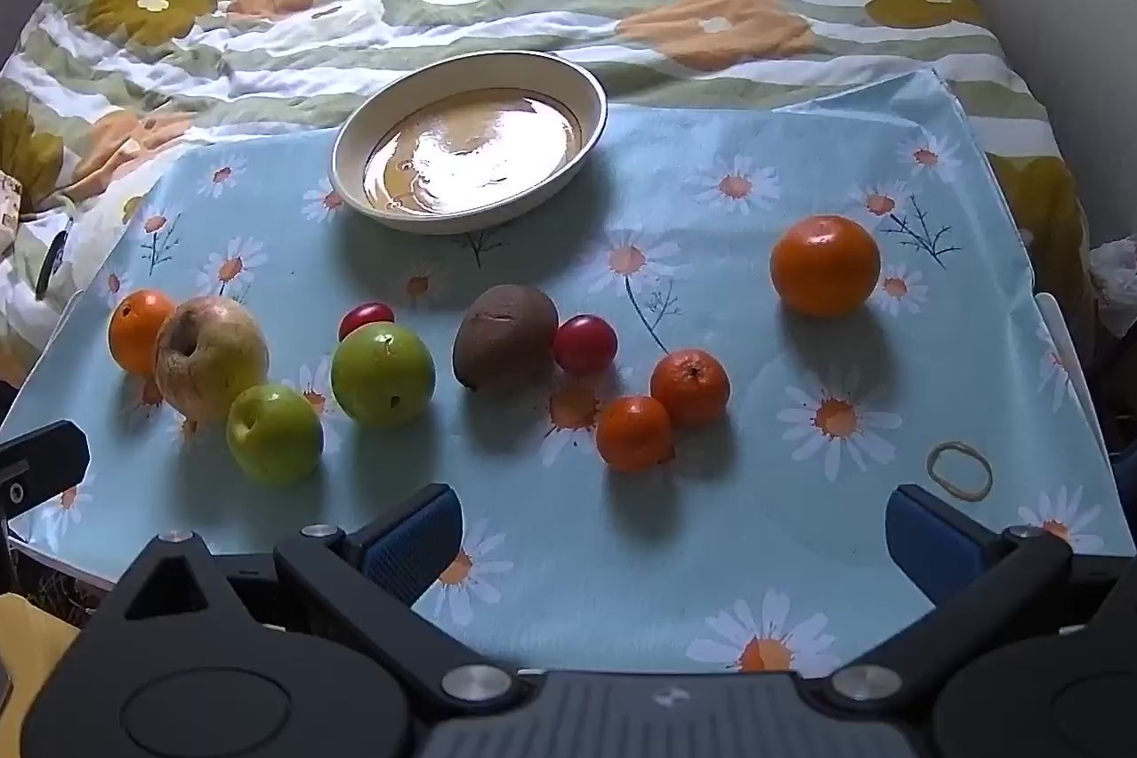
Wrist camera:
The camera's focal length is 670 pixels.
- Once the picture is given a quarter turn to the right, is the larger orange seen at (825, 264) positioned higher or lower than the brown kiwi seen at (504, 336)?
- Lower
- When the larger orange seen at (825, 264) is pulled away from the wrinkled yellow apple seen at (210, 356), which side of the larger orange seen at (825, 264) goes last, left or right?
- Left
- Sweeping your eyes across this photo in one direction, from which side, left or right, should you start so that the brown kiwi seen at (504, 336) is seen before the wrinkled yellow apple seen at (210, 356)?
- Right
